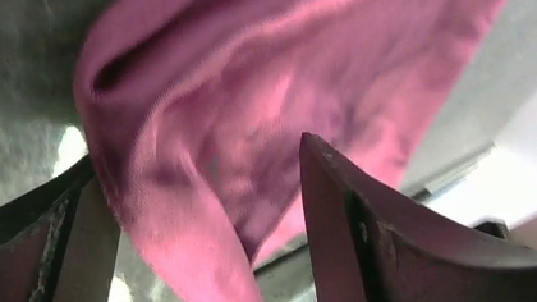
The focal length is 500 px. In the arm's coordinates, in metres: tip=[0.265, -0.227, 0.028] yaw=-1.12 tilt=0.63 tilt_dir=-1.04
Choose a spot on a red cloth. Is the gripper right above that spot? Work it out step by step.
Red cloth: at (334, 22)
Where the gripper would land: (201, 135)
Offset right in the picture ≈ 0.054 m
Offset up in the picture ≈ 0.016 m
Picture right, in the arm's axes = (cos(yaw), sin(yaw)) = (cos(-1.12), sin(-1.12)) = (0.436, -0.900)
Picture up, in the arm's axes = (-sin(yaw), cos(yaw)) = (0.900, 0.436)
Move = offset right × picture right + offset up × picture up = 0.054 × (0.436, -0.900) + 0.016 × (0.900, 0.436) = (0.038, -0.042) m
Goal = tip + move = (0.265, -0.227) + (0.038, -0.042) = (0.303, -0.269) m
Distance to move = √(0.038² + (-0.042)²) = 0.057 m
Lined up (within 0.02 m)? 0.057 ≥ 0.02, so no
